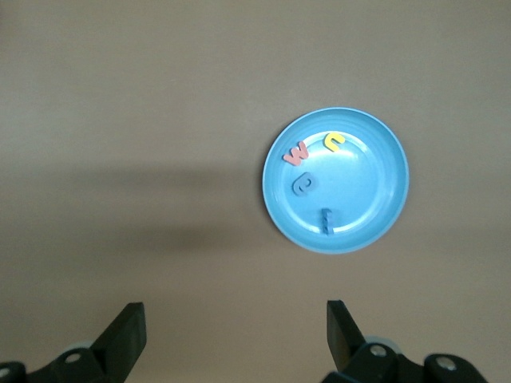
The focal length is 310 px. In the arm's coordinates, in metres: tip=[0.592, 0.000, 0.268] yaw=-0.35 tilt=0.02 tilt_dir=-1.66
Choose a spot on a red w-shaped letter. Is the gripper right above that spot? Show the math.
Red w-shaped letter: pixel (297, 153)
Going straight down, the gripper lands at: (246, 208)
Error right in the picture ~ 0.071 m
Error up in the picture ~ 0.078 m
Picture right, in the arm's axes = (cos(yaw), sin(yaw)) = (cos(-0.35), sin(-0.35)) = (0.939, -0.343)
Picture up, in the arm's axes = (-sin(yaw), cos(yaw)) = (0.343, 0.939)
Move = error right * picture right + error up * picture up = 0.071 * (0.939, -0.343) + 0.078 * (0.343, 0.939) = (0.093, 0.049) m
New position = tip + move = (0.592, 0.000) + (0.093, 0.049) = (0.685, 0.049) m
Distance to move = sqrt(0.093**2 + 0.049**2) = 0.105 m
Lined up (within 0.02 m)? 0.105 >= 0.02, so no
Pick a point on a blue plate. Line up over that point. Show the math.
Blue plate: pixel (336, 179)
Going straight down, the gripper lands at: (246, 208)
Error right in the picture ~ 0.126 m
Error up in the picture ~ 0.042 m
Picture right, in the arm's axes = (cos(yaw), sin(yaw)) = (cos(-0.35), sin(-0.35)) = (0.939, -0.343)
Picture up, in the arm's axes = (-sin(yaw), cos(yaw)) = (0.343, 0.939)
Move = error right * picture right + error up * picture up = 0.126 * (0.939, -0.343) + 0.042 * (0.343, 0.939) = (0.133, -0.004) m
New position = tip + move = (0.592, 0.000) + (0.133, -0.004) = (0.725, -0.004) m
Distance to move = sqrt(0.133**2 + (-0.004)**2) = 0.133 m
Lined up before moving (within 0.02 m)? 0.133 >= 0.02, so no
